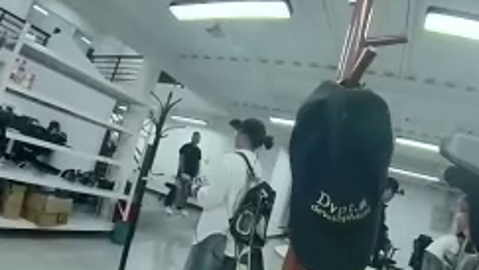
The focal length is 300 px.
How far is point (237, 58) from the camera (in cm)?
407.1
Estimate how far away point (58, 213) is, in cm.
280.9
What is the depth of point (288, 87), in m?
4.605
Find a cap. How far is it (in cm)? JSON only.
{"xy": [342, 138], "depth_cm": 34.1}
